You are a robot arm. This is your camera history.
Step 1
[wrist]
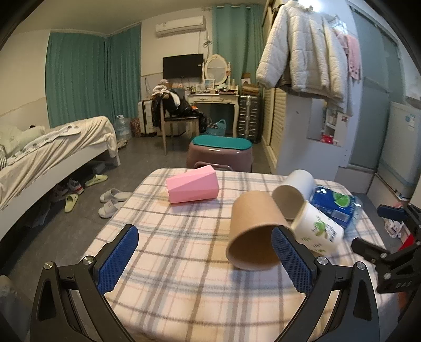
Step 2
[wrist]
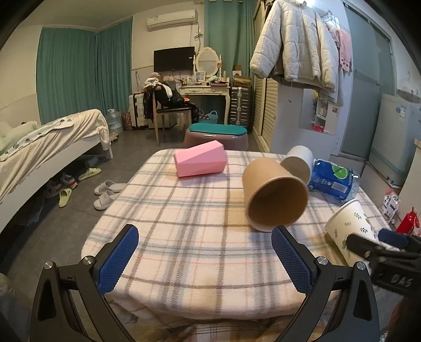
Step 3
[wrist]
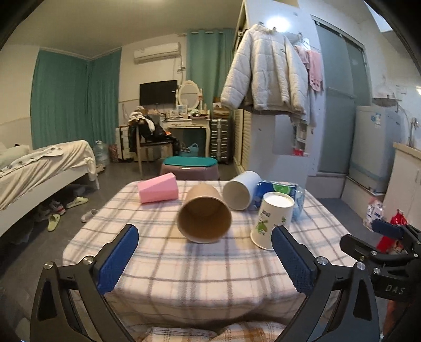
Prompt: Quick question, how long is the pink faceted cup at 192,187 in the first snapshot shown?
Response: Around 9.7 cm

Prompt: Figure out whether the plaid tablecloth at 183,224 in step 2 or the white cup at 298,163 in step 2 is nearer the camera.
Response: The plaid tablecloth

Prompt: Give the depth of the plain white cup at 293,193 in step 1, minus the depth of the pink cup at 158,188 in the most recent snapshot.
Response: -12.8 cm

